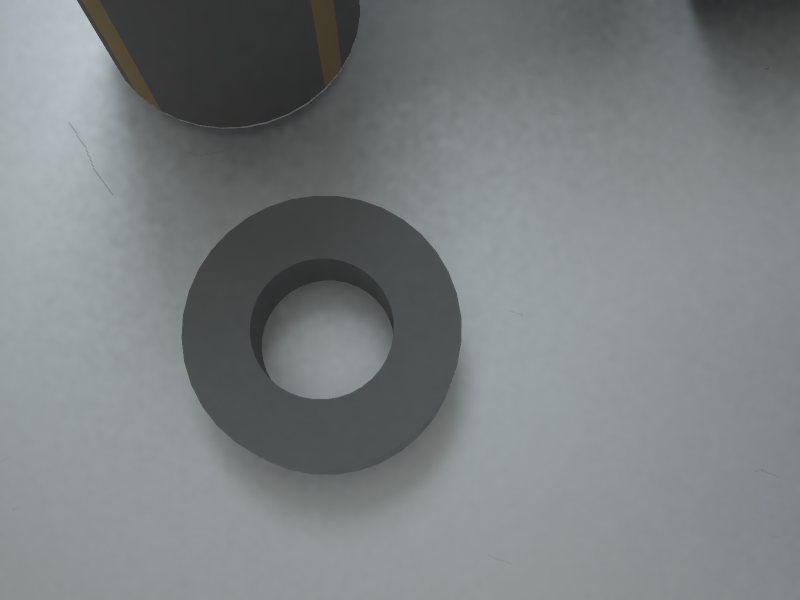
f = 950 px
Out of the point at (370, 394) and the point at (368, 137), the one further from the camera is the point at (368, 137).
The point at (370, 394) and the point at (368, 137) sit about 7.1 centimeters from each other.
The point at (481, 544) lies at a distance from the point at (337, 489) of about 3.6 centimeters.
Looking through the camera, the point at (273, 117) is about 23.6 centimeters away.
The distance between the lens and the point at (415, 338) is 20.9 centimeters.
